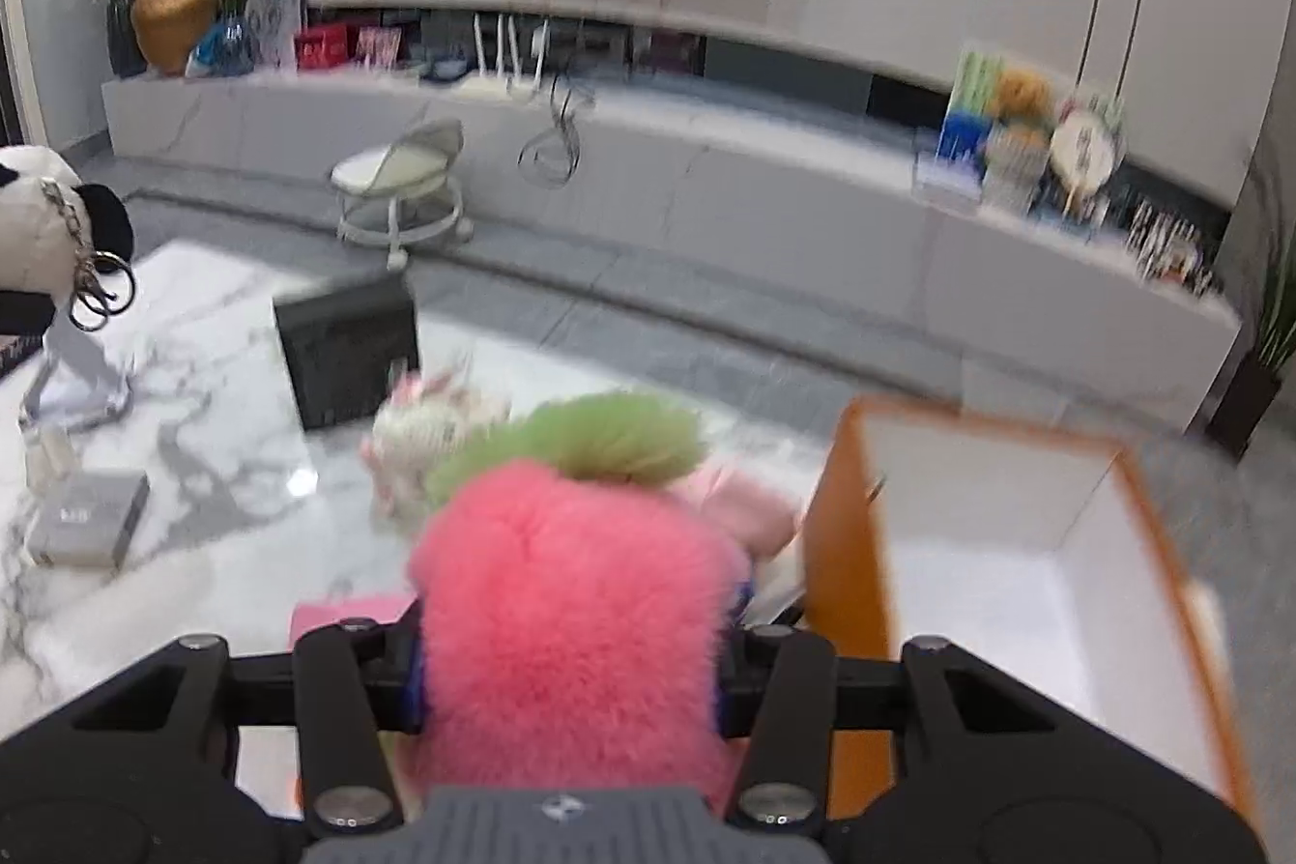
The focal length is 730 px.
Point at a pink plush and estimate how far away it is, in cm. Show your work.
Pixel: (577, 604)
Edge pixels: (424, 620), (719, 641)
Size in the image = sqrt((719 - 424)^2 + (641 - 620)^2) = 296 px
Physical size ≈ 4.4 cm
Depth = focal length * physical size / size in the image = 730 * 4.4 / 296 = 10.9 cm
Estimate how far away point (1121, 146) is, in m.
1.152
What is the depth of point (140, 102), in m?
2.057
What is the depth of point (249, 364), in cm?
60.8
